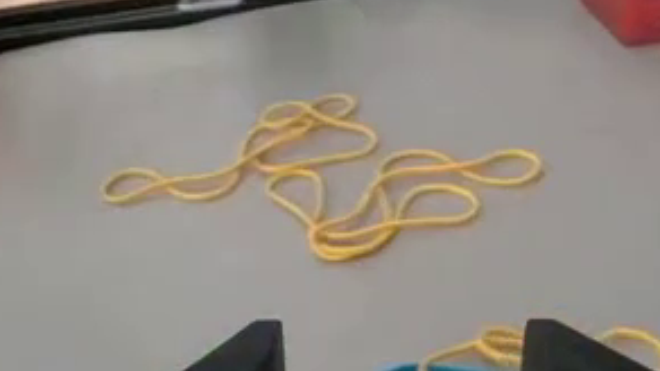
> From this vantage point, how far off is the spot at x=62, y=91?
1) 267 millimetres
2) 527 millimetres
2
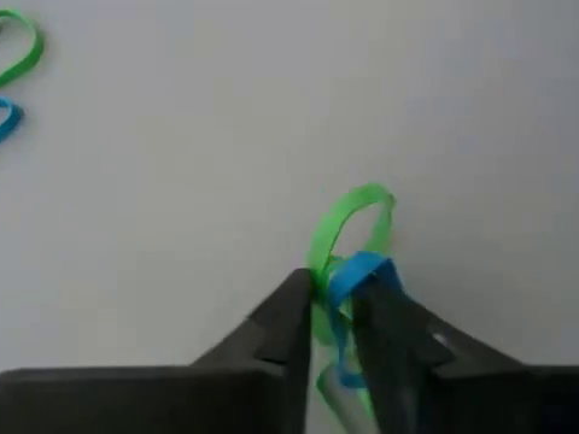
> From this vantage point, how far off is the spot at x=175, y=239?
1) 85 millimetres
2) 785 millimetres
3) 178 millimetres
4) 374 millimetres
3
